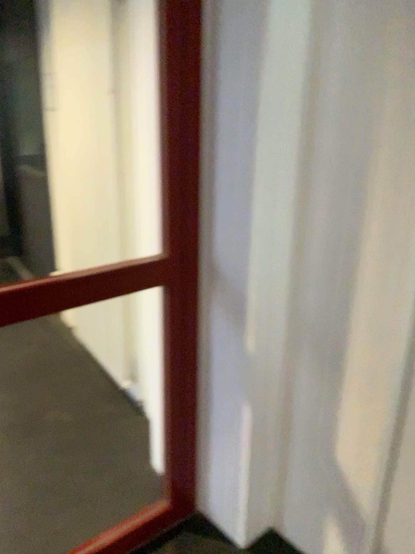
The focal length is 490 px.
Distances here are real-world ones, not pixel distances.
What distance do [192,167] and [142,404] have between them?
4.77 ft

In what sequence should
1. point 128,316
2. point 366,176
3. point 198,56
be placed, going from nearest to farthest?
point 366,176 < point 198,56 < point 128,316

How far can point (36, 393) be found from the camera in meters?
2.78

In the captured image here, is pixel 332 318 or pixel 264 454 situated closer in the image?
pixel 332 318

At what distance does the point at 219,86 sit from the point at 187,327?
81 cm

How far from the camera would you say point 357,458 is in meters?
1.51

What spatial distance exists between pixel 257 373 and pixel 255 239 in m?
0.48

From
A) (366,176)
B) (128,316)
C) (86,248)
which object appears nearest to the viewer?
(366,176)

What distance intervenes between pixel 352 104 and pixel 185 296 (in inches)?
31.7

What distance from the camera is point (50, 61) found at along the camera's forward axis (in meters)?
2.55

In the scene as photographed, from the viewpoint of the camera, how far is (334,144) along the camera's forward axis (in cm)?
134

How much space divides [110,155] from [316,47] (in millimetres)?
1155

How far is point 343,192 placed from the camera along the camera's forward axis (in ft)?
4.42

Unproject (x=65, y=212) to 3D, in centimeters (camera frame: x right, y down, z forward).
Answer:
(-80, -36, 275)

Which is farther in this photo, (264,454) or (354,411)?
(264,454)

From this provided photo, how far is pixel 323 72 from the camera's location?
1316mm

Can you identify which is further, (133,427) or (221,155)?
(133,427)

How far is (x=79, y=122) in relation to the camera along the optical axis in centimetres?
238

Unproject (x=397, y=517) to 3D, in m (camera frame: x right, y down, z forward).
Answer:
(0.56, 0.71, 1.46)

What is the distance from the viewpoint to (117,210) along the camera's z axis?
2.27 meters

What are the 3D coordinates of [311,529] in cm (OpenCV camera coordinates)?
(36, 88, 172)

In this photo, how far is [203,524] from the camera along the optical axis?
1.94m

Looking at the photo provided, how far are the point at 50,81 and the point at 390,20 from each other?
198cm
